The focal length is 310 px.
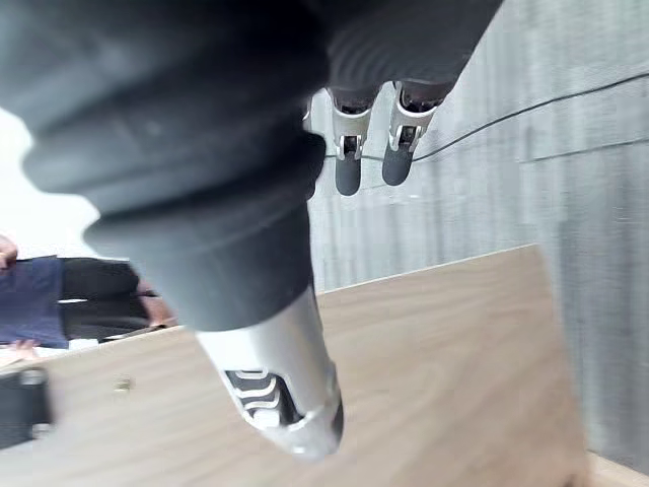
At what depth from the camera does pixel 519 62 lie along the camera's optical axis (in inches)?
24.02

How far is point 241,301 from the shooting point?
0.218ft

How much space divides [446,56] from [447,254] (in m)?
0.778

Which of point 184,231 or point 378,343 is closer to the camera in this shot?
point 184,231

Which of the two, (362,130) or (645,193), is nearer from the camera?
(362,130)

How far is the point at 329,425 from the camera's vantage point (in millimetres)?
90

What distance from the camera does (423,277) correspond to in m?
0.416

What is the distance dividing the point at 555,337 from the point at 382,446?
19.14 inches

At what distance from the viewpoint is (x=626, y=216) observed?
0.510 meters

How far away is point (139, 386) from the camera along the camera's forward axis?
0.224 m

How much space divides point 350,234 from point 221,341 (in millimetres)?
1020

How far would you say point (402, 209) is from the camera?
0.889 metres

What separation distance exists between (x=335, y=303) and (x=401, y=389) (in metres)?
0.137

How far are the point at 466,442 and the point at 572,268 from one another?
15.65 inches

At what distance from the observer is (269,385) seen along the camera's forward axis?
7.8 cm

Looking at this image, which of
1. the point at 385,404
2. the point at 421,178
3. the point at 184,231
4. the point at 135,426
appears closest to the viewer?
the point at 184,231

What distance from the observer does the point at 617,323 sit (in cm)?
53.2

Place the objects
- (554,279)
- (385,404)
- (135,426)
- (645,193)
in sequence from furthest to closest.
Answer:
1. (554,279)
2. (645,193)
3. (385,404)
4. (135,426)

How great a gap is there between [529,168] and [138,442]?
2.470 ft

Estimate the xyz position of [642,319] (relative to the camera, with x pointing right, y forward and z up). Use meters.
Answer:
(0.548, 0.504, -0.108)

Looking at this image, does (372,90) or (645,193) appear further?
(645,193)

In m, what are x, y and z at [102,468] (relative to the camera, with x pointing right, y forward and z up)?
(-0.142, 0.205, -0.143)

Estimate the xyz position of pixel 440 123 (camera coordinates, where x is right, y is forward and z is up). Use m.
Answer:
(0.314, 0.768, 0.329)
